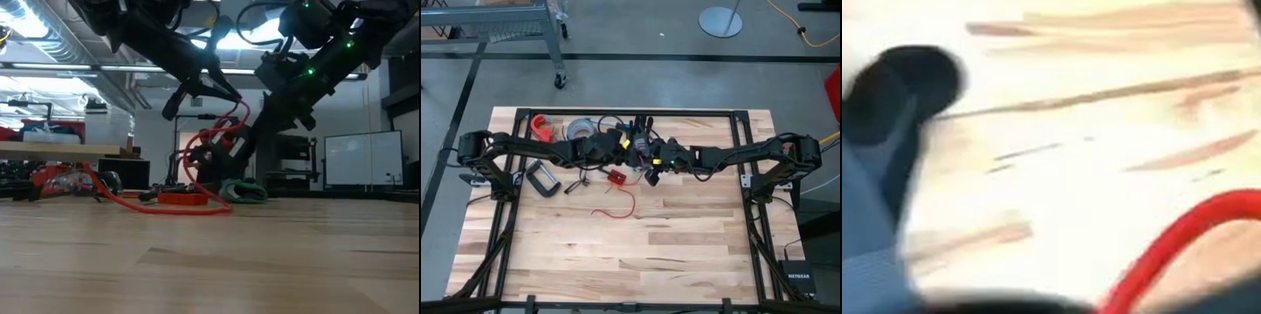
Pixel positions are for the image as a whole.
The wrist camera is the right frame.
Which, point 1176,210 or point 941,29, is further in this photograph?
point 1176,210

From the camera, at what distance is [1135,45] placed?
0.420 metres

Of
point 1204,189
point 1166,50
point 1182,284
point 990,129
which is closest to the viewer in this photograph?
point 990,129

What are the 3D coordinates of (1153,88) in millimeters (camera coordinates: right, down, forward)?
(61, -40, 411)

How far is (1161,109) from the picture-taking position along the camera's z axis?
1.339 feet

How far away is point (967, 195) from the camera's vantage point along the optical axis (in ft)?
0.994

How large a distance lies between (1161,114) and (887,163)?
187 millimetres

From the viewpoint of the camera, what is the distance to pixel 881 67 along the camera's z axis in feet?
0.916

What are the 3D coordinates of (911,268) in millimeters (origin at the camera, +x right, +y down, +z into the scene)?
(-51, 42, 274)

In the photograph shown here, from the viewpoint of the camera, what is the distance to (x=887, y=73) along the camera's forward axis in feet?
0.912

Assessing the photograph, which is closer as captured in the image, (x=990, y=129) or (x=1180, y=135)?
(x=990, y=129)

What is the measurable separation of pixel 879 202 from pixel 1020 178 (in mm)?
79

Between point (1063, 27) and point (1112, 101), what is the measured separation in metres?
0.047

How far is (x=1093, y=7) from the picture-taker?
41.2cm

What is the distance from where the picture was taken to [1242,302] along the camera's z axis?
0.508 feet

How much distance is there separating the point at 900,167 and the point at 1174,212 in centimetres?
16.0

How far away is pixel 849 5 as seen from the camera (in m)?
0.316
